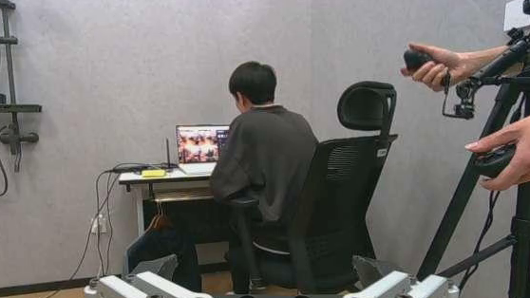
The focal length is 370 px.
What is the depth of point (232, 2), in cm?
233.8
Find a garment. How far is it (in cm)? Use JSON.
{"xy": [263, 164], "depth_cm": 143.6}
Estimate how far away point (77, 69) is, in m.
2.149
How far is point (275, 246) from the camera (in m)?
1.441
